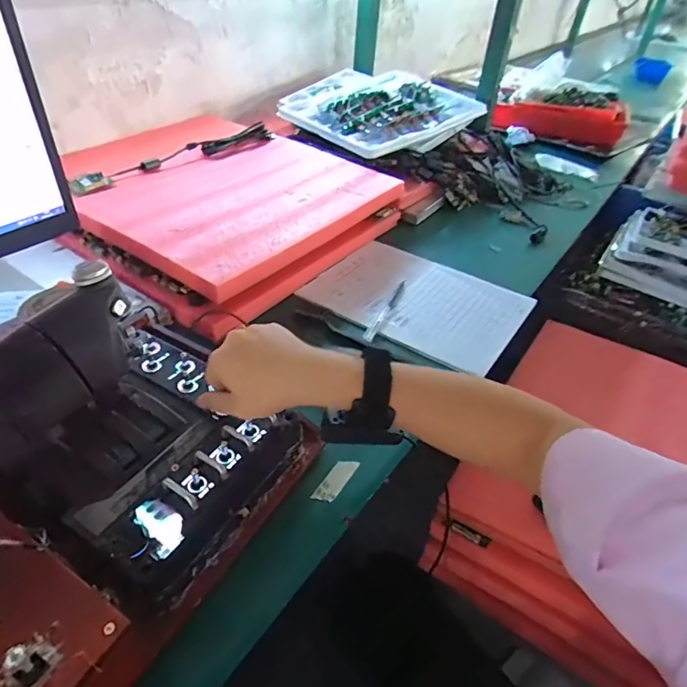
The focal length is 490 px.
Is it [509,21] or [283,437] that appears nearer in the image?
[283,437]

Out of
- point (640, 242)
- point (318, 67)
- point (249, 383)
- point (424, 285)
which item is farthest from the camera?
point (318, 67)

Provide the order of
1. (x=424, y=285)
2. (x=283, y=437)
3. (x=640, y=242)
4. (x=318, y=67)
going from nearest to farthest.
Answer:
(x=283, y=437) < (x=424, y=285) < (x=640, y=242) < (x=318, y=67)

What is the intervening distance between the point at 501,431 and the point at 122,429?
1.033 feet

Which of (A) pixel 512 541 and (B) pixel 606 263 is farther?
(B) pixel 606 263

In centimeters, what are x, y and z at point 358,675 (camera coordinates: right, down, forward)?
(1.8, 40.0, 58.5)

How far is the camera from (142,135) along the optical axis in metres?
0.93

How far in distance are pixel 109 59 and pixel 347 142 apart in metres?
0.42

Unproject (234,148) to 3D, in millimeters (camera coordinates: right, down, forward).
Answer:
(-194, -347, 862)

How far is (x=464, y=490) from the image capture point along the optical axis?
0.57m

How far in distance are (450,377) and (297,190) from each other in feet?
1.58

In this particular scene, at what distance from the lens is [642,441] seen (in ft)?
2.73

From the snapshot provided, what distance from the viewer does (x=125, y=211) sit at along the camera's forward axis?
66.0 centimetres

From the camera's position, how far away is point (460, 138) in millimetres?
1047

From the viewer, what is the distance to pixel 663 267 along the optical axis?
85.5cm

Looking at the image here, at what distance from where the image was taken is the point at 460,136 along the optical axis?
1.05 m

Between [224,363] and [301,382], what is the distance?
6.6 cm

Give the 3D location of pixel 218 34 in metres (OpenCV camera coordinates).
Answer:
(-0.241, -0.596, 0.937)

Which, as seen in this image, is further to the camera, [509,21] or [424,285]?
[509,21]

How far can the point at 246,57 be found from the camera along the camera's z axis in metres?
1.02

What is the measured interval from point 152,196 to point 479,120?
0.69 meters

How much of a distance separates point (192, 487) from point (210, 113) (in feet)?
2.91

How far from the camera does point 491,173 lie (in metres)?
0.96
